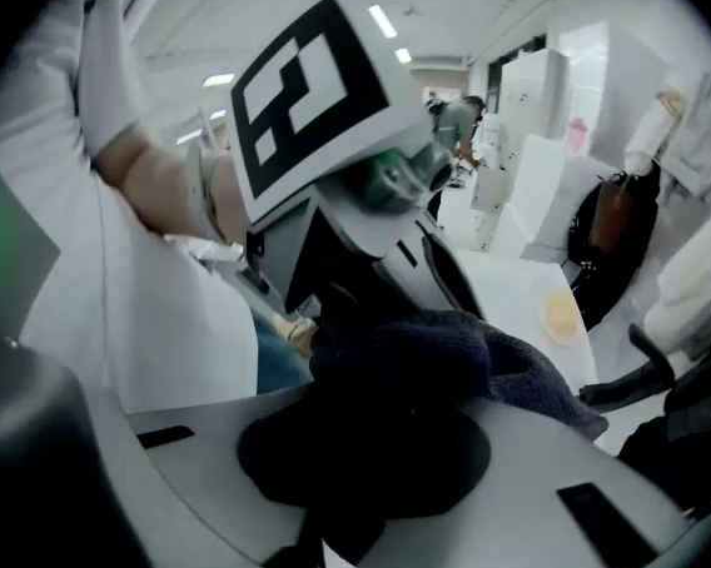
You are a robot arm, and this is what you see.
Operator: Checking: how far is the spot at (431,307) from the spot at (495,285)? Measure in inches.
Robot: 15.6 inches
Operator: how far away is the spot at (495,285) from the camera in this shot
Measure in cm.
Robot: 37.1 centimetres
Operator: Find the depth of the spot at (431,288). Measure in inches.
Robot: 3.8 inches
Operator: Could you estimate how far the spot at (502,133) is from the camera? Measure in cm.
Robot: 96.3 centimetres
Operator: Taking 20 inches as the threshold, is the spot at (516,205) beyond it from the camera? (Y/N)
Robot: Y
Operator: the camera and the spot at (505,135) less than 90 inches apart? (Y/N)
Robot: Y
